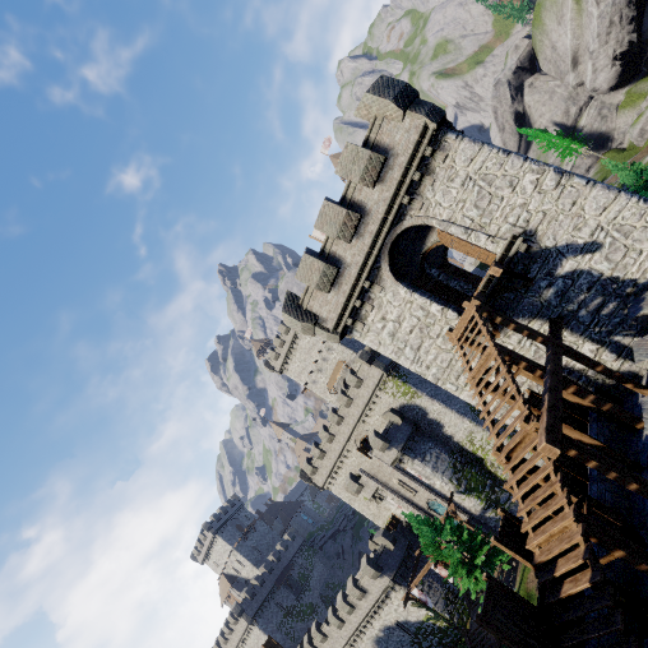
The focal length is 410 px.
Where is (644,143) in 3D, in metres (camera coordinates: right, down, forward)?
(42.81, -24.21, 58.16)

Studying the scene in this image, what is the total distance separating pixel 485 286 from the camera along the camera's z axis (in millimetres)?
16965

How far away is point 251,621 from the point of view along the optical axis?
6571 centimetres

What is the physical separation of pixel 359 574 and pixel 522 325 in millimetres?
48824

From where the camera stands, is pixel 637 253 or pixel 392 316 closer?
pixel 637 253

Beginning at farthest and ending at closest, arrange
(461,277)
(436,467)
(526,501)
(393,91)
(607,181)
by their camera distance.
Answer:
(607,181) > (436,467) > (461,277) > (393,91) > (526,501)

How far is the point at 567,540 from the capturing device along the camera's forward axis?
905 centimetres

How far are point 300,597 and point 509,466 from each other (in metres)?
76.7

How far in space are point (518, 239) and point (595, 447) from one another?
7.75 meters

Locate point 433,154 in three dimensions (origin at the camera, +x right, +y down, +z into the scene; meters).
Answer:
(4.39, -6.86, 16.95)

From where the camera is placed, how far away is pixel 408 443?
46.9 metres

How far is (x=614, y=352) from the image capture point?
1614 centimetres

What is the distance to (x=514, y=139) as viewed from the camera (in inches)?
3036

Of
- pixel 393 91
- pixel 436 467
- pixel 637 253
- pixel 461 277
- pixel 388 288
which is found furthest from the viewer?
pixel 436 467

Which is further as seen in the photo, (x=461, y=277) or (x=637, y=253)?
(x=461, y=277)

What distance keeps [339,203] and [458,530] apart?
29.6m

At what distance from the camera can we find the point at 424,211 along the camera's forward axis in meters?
17.7

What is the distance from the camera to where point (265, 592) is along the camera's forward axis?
70.7 m

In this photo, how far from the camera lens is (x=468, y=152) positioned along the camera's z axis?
16608 mm

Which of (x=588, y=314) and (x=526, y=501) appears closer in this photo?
(x=526, y=501)

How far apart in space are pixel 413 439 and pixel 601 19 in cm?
5945

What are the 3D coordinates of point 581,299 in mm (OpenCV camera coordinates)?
(9680, -950, 16192)

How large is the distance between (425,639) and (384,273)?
152ft
